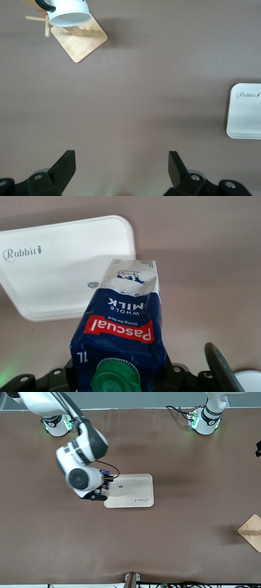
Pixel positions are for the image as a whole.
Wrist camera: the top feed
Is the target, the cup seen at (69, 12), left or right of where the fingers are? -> left
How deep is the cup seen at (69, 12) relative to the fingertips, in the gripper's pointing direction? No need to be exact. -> 17 centimeters
